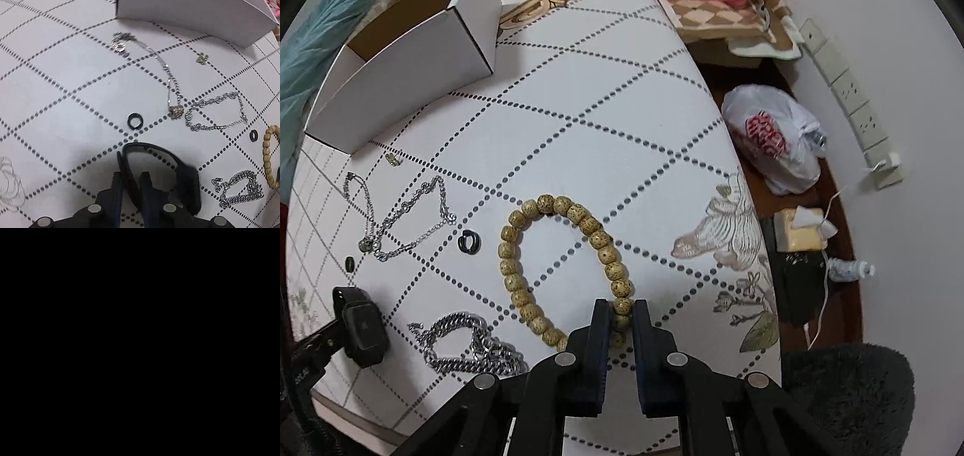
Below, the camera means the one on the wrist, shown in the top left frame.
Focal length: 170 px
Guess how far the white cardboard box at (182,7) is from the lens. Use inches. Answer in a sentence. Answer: Seen from the camera, the white cardboard box at (182,7) lies at a depth of 5.4 inches.
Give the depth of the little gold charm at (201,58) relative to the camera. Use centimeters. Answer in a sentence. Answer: In this image, the depth of the little gold charm at (201,58) is roughly 16.4 centimeters.
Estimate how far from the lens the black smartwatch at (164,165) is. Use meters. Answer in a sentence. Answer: The black smartwatch at (164,165) is at a depth of 0.133 meters.
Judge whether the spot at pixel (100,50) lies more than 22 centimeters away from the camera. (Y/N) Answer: N.
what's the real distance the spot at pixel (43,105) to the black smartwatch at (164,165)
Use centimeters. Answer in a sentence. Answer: The real-world distance between the spot at pixel (43,105) and the black smartwatch at (164,165) is approximately 11.5 centimeters.
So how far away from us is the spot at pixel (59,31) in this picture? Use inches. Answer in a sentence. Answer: In camera coordinates, the spot at pixel (59,31) has a depth of 5.5 inches.
